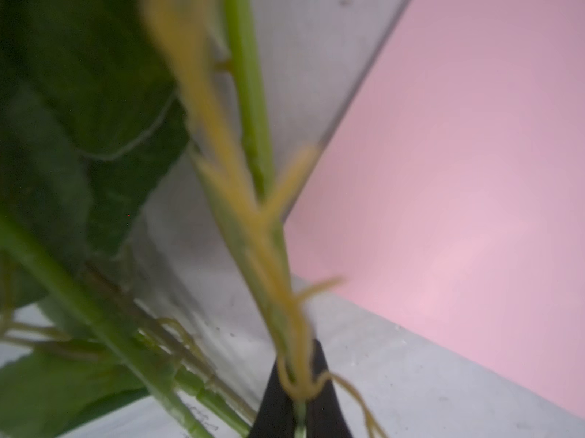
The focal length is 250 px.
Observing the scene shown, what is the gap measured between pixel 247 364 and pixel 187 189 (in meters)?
0.077

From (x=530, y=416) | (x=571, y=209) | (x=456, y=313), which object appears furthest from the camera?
(x=530, y=416)

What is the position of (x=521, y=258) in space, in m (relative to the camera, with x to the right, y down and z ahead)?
(0.061, 0.010, 0.063)

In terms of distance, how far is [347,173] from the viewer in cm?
6.1

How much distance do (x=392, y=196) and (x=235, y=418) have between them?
12.7 centimetres

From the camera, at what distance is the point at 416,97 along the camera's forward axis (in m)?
0.050

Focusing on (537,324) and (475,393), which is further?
(475,393)

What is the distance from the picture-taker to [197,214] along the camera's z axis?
7.5 cm

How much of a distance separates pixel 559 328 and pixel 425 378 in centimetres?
4.7

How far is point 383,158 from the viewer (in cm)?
5.7

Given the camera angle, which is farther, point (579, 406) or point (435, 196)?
point (579, 406)

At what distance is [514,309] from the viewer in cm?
7.2

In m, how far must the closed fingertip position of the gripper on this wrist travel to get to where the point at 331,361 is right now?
0.014

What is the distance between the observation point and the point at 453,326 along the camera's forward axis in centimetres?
7.9

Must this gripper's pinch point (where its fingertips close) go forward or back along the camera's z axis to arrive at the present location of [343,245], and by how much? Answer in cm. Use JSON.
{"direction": "back", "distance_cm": 2.3}

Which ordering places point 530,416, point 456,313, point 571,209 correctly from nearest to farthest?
point 571,209 < point 456,313 < point 530,416

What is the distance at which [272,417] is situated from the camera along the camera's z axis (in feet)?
0.204

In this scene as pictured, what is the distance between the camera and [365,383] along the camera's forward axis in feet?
0.339

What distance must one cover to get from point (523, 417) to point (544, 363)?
3.6 centimetres

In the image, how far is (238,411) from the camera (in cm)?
12.4

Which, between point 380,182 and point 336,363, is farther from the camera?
point 336,363

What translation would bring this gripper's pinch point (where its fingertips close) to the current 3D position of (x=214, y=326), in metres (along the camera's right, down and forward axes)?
(-0.034, -0.010, 0.005)

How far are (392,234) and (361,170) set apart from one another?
0.065 feet

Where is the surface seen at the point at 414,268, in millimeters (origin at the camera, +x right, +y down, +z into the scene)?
(36, 13, 71)

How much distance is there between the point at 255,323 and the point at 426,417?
0.088 meters

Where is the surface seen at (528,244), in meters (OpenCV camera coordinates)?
(0.060, 0.006, 0.061)

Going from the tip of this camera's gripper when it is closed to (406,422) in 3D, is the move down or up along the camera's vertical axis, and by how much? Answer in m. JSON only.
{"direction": "down", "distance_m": 0.038}
